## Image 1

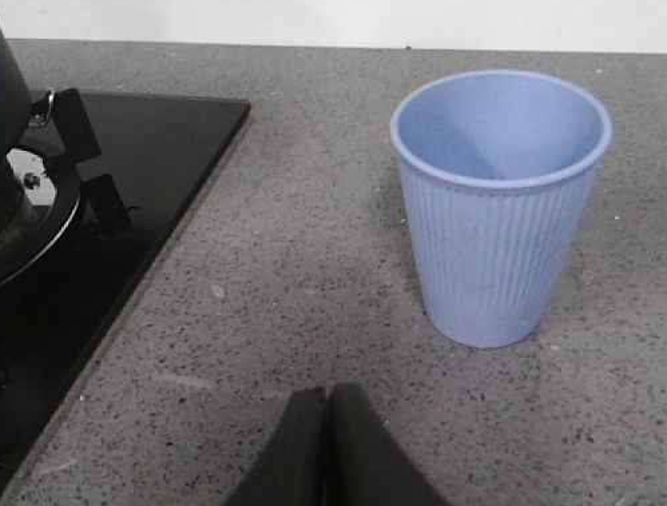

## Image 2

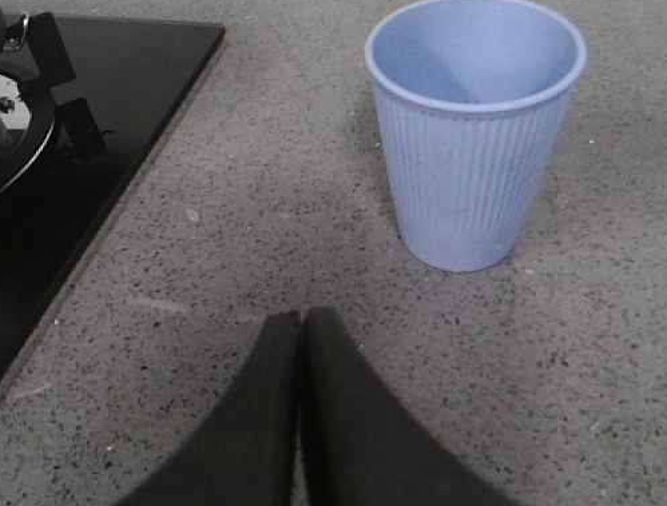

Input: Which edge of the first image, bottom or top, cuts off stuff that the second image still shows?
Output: bottom
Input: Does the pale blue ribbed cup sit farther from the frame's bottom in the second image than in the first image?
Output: yes
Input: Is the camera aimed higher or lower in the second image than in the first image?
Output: lower
